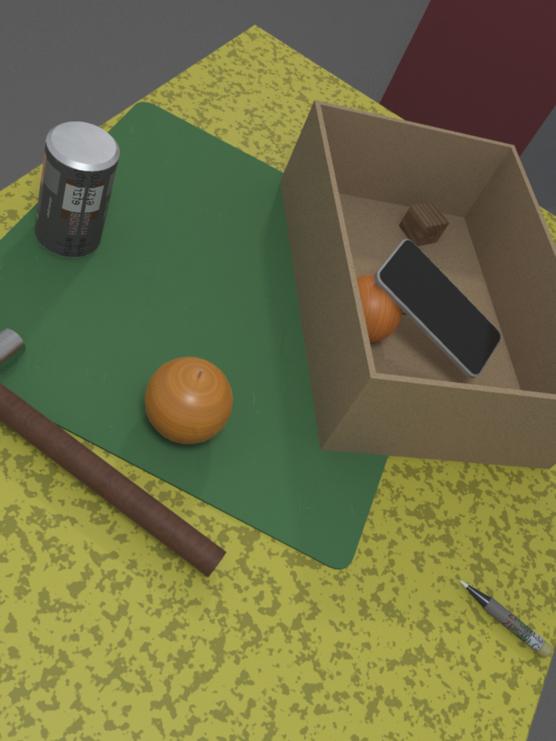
Measured from the camera, is the phone located at x=438, y=307 farther than the marker located at x=511, y=622? Answer yes or no.

Yes.

Range to the can located at x=75, y=188, in inches? Round it.

29 inches.

The cube located at x=423, y=223: less than 20 inches from camera? Answer yes or no.

No.

What margin of depth does the spot at x=303, y=49 have over the spot at x=337, y=710, in inches? Round it.

81 inches.

How far is the spot at x=253, y=85 from where the picture was taken, in inches? Round it.

44 inches.

What distance separates the spot at x=79, y=213 from the camera, in inches? Round it.

30 inches.

Would you say the spot at x=158, y=378 sits under 60 inches away from the camera? Answer yes or no.

Yes.

